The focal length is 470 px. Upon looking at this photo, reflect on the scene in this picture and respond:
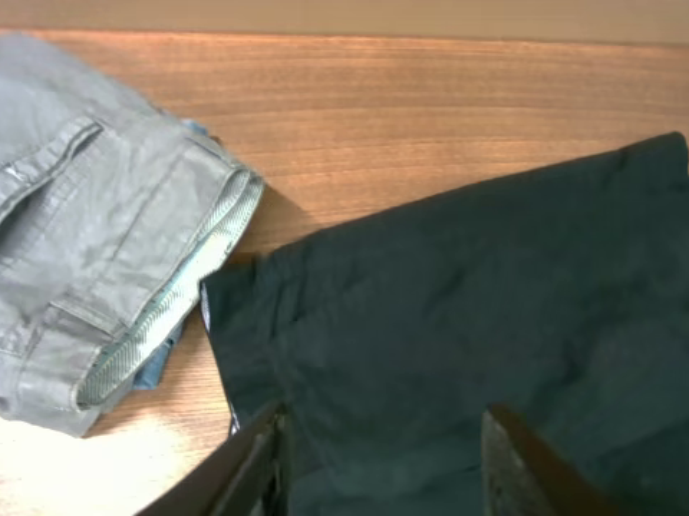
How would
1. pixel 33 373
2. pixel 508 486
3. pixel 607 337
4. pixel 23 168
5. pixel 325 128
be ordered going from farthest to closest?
1. pixel 325 128
2. pixel 607 337
3. pixel 23 168
4. pixel 33 373
5. pixel 508 486

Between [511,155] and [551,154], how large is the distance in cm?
4.6

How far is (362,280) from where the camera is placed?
0.41 metres

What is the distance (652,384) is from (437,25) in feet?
1.35

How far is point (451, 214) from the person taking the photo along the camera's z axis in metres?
0.44

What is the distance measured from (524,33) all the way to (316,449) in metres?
0.49

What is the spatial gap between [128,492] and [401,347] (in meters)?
0.23

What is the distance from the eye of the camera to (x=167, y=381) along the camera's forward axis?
375mm

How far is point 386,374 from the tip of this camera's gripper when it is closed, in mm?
294

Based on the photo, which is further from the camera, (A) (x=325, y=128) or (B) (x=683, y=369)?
(A) (x=325, y=128)

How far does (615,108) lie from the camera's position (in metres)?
0.50

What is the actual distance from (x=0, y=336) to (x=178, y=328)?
0.11 metres

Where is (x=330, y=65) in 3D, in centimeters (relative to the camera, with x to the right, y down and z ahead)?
(-1.4, -20.2, 49.0)

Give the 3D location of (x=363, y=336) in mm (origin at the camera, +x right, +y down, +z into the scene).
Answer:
(17, 66, 394)

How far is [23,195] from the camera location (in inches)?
12.82

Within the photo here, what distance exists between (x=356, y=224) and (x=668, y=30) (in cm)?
45.2

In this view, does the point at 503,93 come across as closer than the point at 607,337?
No

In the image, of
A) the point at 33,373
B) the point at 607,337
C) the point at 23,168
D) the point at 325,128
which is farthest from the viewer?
the point at 325,128

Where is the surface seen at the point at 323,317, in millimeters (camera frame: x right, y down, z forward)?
(-17, 50, 397)

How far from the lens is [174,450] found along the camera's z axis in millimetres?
358

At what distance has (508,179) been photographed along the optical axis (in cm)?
45.5

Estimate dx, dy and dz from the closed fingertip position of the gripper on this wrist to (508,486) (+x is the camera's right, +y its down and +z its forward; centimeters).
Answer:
(1.8, 0.3, -2.2)

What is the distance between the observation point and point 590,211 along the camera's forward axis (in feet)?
1.47

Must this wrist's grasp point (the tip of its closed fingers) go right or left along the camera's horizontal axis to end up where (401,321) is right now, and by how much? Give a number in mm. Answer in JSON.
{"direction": "right", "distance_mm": 41}

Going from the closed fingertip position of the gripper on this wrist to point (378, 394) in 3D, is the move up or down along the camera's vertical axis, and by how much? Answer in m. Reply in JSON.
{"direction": "down", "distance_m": 0.076}

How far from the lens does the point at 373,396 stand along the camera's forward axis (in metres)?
0.37

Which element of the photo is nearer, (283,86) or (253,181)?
(253,181)
